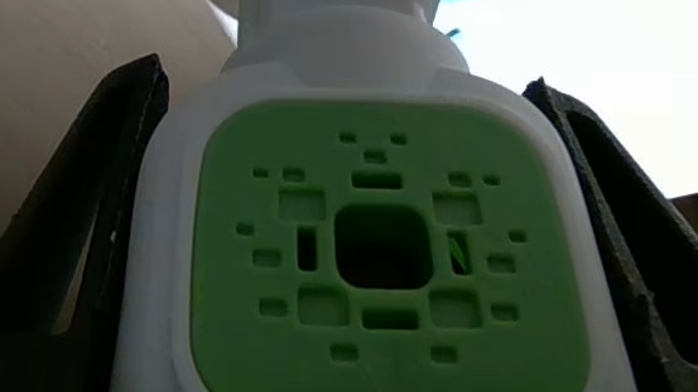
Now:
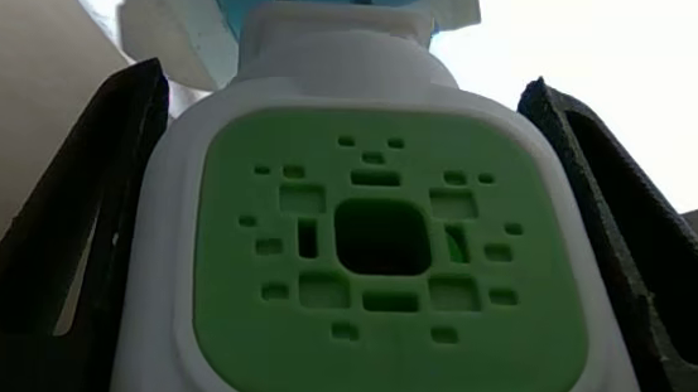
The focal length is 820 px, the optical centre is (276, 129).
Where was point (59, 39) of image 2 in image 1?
out of view
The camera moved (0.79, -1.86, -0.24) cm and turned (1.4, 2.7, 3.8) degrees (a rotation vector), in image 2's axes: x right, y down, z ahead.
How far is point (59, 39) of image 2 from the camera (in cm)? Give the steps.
Match in image 1: out of view, so can't triangulate
Estimated depth ≈ 118.1 cm
